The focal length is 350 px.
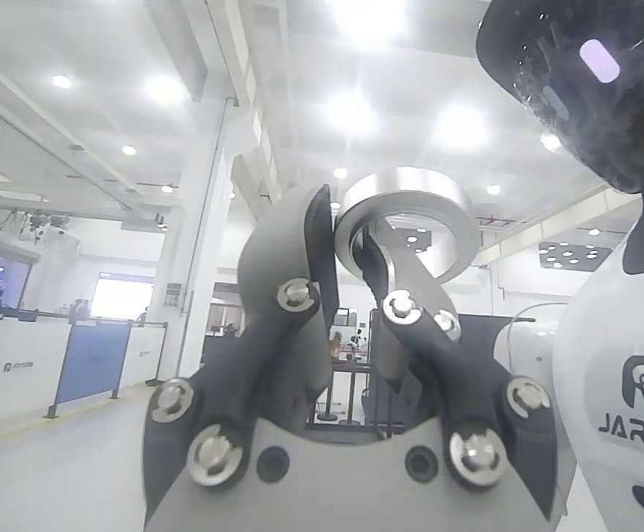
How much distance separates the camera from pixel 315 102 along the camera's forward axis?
5.90 metres

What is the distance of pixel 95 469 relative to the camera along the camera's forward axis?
3.13m

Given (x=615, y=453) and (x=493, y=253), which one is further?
(x=493, y=253)

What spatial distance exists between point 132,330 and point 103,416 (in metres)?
1.47

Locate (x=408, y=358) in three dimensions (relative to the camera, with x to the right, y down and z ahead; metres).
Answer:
(0.021, 0.022, 0.087)

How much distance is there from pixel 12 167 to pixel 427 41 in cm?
690.8

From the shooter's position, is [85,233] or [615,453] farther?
[85,233]

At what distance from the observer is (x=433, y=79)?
4.99 meters

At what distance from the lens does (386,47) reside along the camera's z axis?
471.5 cm

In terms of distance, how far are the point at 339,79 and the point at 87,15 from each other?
3.47 metres

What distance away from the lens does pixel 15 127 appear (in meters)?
4.64

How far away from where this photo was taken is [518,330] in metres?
0.42

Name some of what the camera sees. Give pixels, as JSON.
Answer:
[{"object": "silver metal ring", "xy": [413, 187]}]

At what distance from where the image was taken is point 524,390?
0.07 m

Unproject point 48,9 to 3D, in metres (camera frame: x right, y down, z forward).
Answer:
(-3.372, -3.093, 3.967)

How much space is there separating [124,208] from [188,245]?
1.63 metres

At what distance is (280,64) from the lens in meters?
5.26

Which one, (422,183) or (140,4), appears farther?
(140,4)
